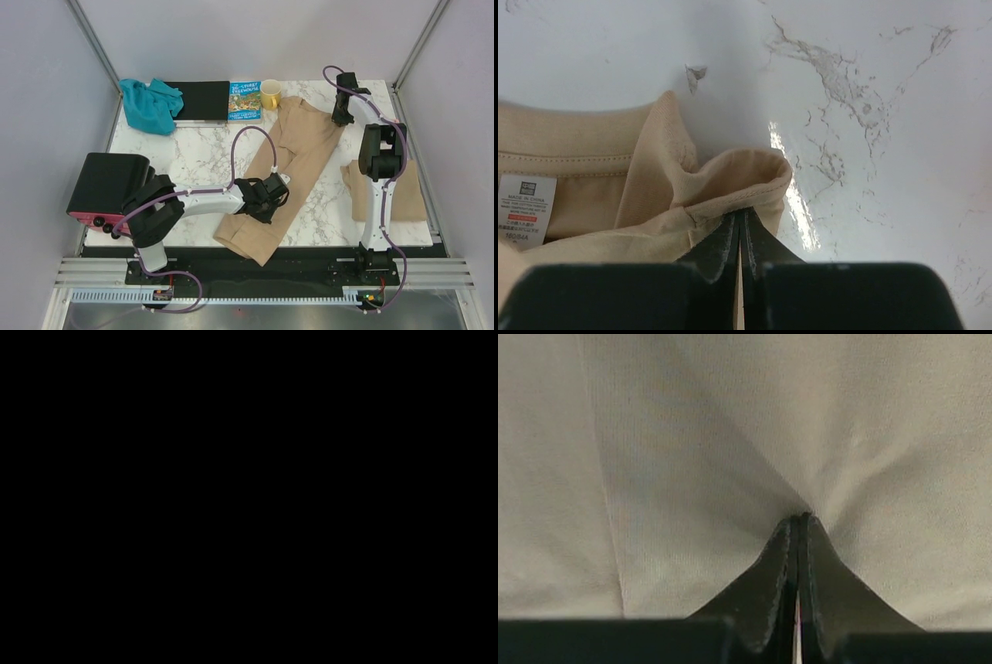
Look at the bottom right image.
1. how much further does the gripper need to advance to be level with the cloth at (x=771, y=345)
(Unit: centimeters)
2.3
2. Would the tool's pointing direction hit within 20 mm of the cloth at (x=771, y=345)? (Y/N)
N
